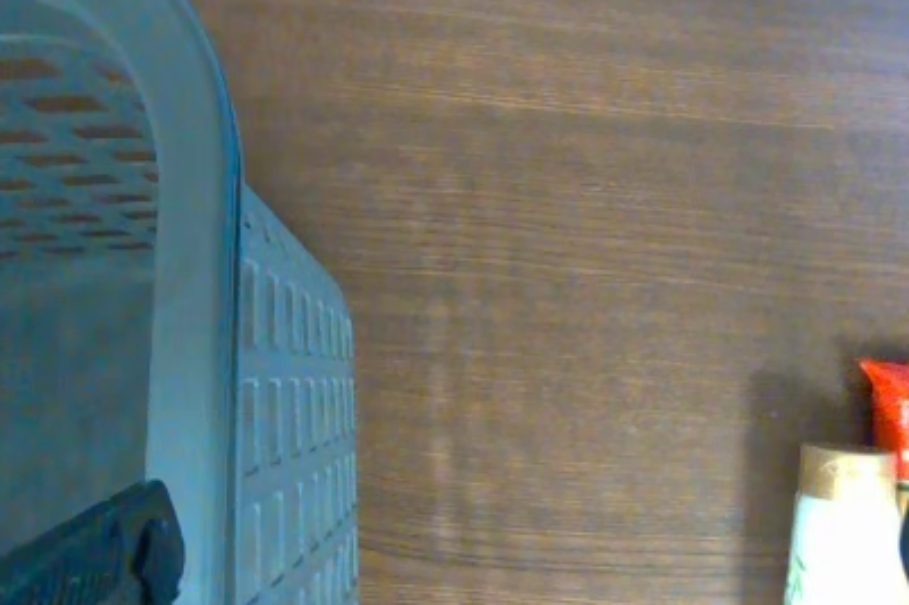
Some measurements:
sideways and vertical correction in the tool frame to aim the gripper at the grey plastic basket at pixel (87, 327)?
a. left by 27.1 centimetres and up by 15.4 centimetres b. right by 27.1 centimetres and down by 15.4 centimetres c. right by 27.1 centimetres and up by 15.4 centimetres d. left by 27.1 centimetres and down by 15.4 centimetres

d

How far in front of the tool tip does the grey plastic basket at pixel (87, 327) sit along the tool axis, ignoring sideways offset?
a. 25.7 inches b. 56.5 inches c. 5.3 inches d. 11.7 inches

d

